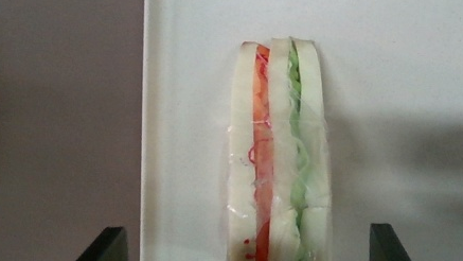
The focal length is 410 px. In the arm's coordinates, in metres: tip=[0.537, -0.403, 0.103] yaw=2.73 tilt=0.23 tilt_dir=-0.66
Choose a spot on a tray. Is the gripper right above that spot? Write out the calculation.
Tray: at (444, 21)
Going straight down, the gripper lands at: (255, 198)
Gap right in the image ≈ 0.090 m
Gap up in the image ≈ 0.077 m
Image right, in the arm's axes = (cos(yaw), sin(yaw)) = (cos(2.73), sin(2.73)) = (-0.916, 0.400)
Image up, in the arm's axes = (-sin(yaw), cos(yaw)) = (-0.400, -0.916)
Move = gap right × image right + gap up × image up = 0.090 × (-0.916, 0.400) + 0.077 × (-0.400, -0.916) = (-0.113, -0.035) m
Target = tip + move = (0.537, -0.403) + (-0.113, -0.035) = (0.424, -0.438) m
Distance to move = √((-0.113)² + (-0.035)²) = 0.118 m
Lined up (within 0.02 m)? 0.118 ≥ 0.02, so no
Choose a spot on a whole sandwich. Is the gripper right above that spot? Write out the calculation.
Whole sandwich: at (278, 178)
Going straight down, the gripper lands at: (255, 198)
Gap right in the image ≈ 0.008 m
Gap up in the image ≈ 0.006 m
Image right, in the arm's axes = (cos(yaw), sin(yaw)) = (cos(2.73), sin(2.73)) = (-0.916, 0.400)
Image up, in the arm's axes = (-sin(yaw), cos(yaw)) = (-0.400, -0.916)
Move = gap right × image right + gap up × image up = 0.008 × (-0.916, 0.400) + 0.006 × (-0.400, -0.916) = (-0.010, -0.002) m
Target = tip + move = (0.537, -0.403) + (-0.010, -0.002) = (0.527, -0.405) m
Distance to move = √((-0.010)² + (-0.002)²) = 0.010 m
Lined up (within 0.02 m)? 0.010 < 0.02, so yes
